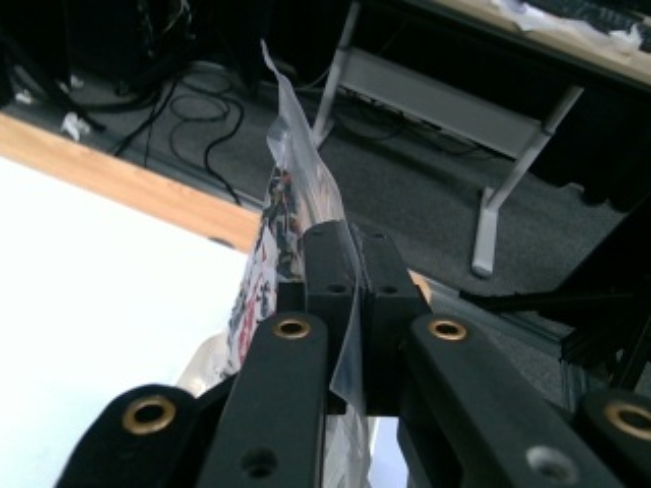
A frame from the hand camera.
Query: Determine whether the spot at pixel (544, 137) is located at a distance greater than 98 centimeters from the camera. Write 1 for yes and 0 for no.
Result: 1
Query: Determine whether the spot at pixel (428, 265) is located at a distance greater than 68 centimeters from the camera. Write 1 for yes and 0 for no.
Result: 1
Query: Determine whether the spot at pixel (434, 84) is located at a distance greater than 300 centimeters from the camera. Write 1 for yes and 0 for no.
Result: 0
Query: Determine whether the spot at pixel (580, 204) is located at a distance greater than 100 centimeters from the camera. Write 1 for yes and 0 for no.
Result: 1
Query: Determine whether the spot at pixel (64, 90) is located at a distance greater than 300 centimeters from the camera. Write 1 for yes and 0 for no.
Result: 0
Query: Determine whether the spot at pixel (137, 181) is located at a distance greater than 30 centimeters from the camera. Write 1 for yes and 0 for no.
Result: 1
